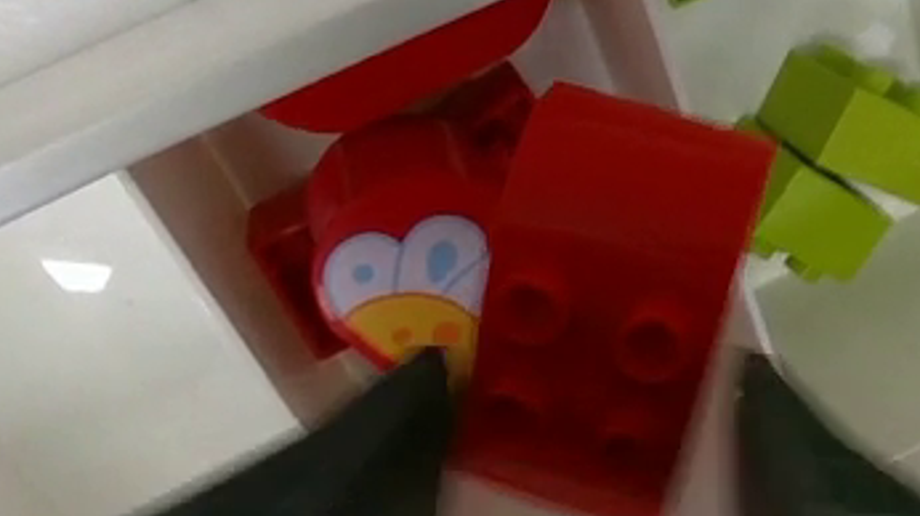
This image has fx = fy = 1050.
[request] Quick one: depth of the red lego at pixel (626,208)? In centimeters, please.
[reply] Roughly 13.1 cm.
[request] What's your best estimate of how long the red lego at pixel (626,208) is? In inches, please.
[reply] Somewhere around 2.1 in.
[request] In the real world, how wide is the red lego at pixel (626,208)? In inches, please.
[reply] Roughly 1.2 in.
